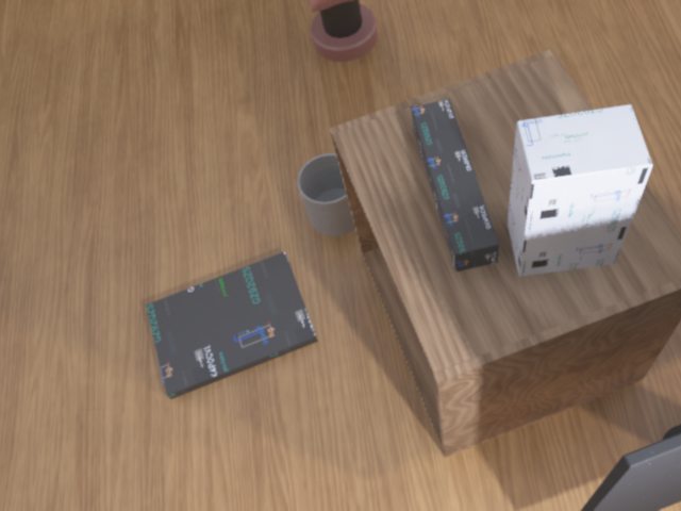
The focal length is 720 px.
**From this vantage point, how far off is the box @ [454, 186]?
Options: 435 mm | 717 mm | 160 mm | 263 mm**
717 mm

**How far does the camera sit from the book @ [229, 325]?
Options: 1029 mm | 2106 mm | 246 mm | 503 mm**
1029 mm

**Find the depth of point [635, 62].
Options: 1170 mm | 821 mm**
1170 mm

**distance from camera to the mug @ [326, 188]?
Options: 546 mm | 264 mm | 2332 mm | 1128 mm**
1128 mm

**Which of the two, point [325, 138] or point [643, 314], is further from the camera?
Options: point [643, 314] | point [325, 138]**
point [325, 138]

